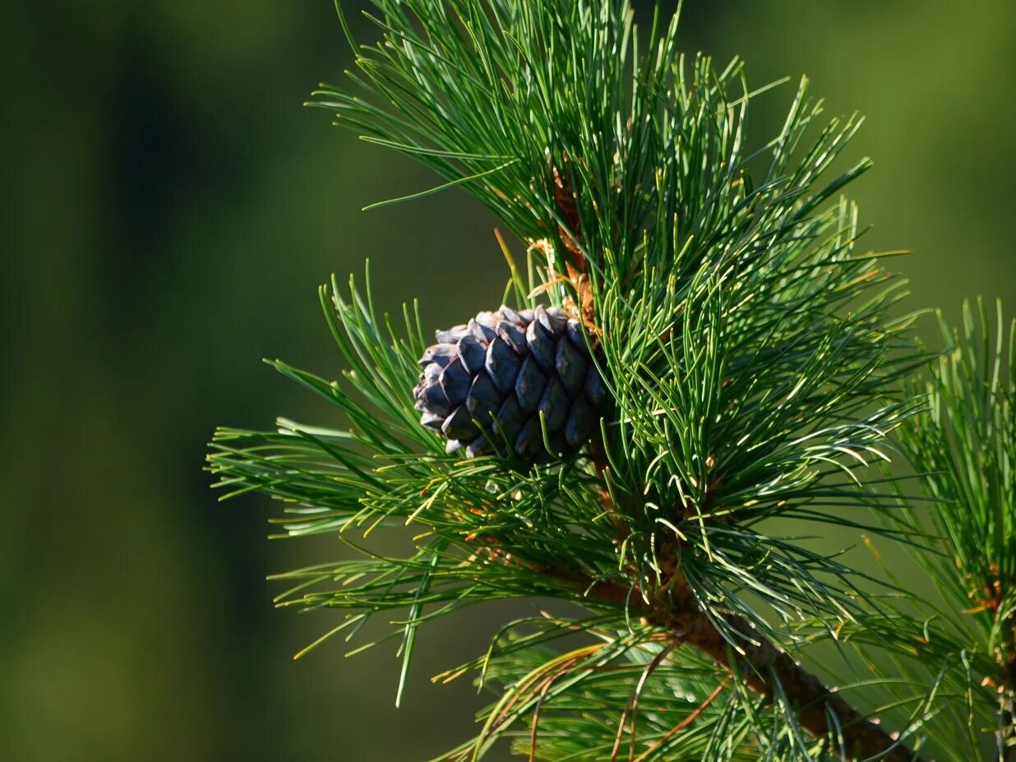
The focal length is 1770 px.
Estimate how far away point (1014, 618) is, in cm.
72.9
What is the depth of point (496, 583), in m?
0.643
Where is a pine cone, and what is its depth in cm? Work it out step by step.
Location: (511, 384)
Opposite edges: (417, 385), (603, 385)
Span in the image = 603 − 417 = 186 px
True span ≈ 6.5 cm
Depth = focal length × true span / span in the image = 1770 × 6.5 / 186 = 61.9 cm
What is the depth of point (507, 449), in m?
0.609
